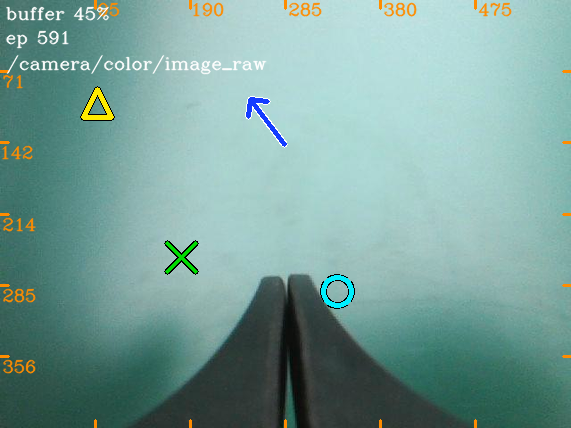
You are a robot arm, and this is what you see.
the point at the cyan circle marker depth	22 centimetres
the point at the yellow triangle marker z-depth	19 centimetres
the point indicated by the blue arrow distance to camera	23 centimetres
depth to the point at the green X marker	19 centimetres
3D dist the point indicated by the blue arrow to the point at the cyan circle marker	11 centimetres
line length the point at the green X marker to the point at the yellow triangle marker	8 centimetres
